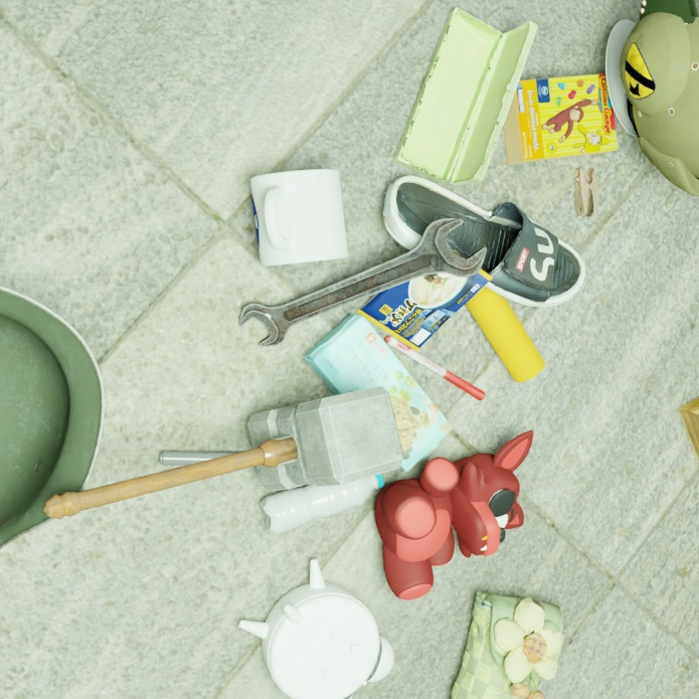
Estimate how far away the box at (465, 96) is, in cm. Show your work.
Endpoints: (490, 25), (434, 179)
Real size ~ 18.0 cm
Size in pixels = sqrt((490 - 434)**2 + (179 - 25)**2) = 164 px
Focal length ~ 920 px
Depth = focal length * real size / size in pixels = 920 * 18.0 / 164 = 101.0 cm
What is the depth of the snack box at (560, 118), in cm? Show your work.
Endpoints: (504, 123), (616, 123)
Real size ~ 13.1 cm
Size in pixels = 616 - 504 = 112 px
Depth = focal length * real size / size in pixels = 920 * 13.1 / 112 = 107.6 cm
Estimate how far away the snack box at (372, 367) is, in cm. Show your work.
Endpoints: (331, 330), (434, 449)
Real size ~ 17.6 cm
Size in pixels = sqrt((434 - 331)**2 + (449 - 330)**2) = 157 px
Depth = focal length * real size / size in pixels = 920 * 17.6 / 157 = 103.1 cm
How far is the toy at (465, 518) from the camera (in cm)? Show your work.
Endpoints: (377, 528), (533, 436)
Real size ~ 20.5 cm
Size in pixels = sqrt((533 - 377)**2 + (528 - 436)**2) = 181 px
Depth = focal length * real size / size in pixels = 920 * 20.5 / 181 = 104.2 cm
